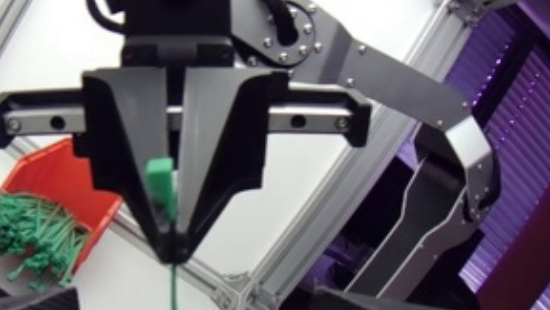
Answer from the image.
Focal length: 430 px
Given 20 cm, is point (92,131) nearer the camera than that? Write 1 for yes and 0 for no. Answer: 1
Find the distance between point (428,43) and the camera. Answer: 76 cm
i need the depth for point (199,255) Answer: 82 cm
